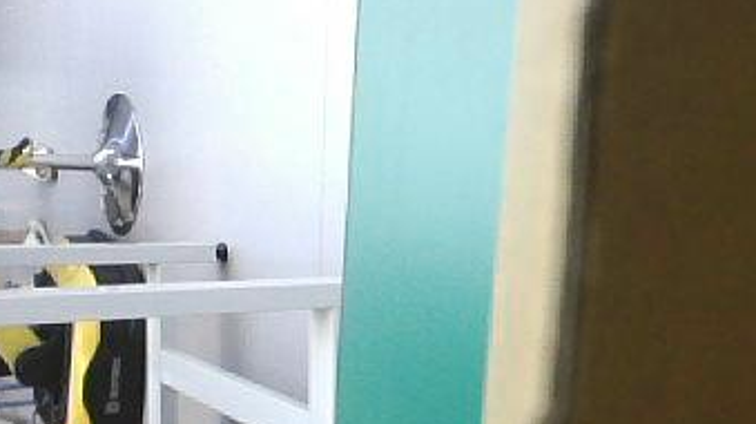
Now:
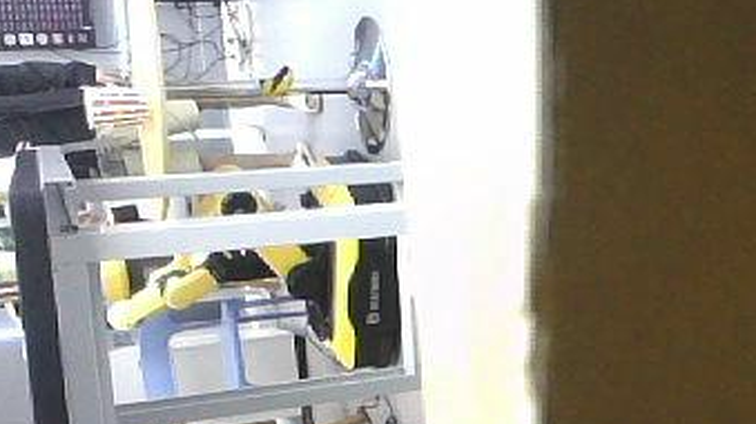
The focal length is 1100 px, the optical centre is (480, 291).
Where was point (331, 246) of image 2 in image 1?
[68, 328]
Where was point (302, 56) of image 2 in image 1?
[40, 129]
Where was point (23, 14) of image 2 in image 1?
out of view
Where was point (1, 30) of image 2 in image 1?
out of view
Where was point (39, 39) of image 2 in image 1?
out of view
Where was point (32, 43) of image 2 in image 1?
out of view
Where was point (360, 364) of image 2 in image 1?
out of view
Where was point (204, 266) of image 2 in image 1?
out of view
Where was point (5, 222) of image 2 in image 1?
out of view
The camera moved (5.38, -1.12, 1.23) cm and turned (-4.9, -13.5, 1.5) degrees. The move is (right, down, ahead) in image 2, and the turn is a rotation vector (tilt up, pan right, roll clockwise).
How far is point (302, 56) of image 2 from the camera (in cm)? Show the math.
Match in image 1: (40, 129)
Lens distortion: small
Without the rotation = (40, 129) rotated by (4.9, 13.5, -1.5) degrees = (310, 52)
Parallax in x = 310 - 302 = 8 px, too small to triangulate
Estimated depth ~ 463.9 cm
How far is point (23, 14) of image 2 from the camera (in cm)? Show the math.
Match in image 1: out of view, so can't triangulate
Estimated depth ~ 573.9 cm
